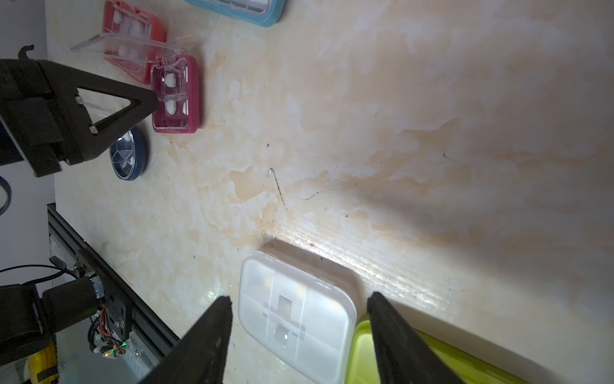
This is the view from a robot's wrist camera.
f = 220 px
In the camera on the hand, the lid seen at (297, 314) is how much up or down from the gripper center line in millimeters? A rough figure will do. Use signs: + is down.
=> 63
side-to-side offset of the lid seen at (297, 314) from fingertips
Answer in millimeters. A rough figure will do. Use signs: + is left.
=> 3
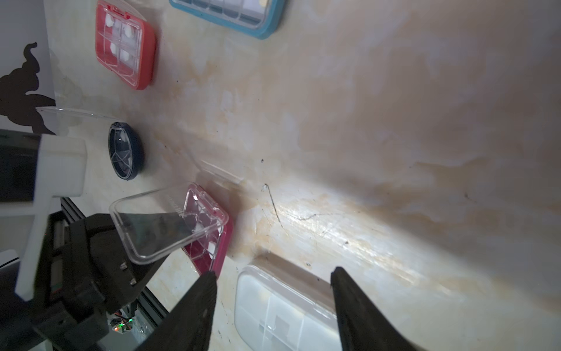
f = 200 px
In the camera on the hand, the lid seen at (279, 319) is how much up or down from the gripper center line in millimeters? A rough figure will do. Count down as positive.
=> 75
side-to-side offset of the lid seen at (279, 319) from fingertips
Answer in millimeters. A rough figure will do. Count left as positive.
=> -3
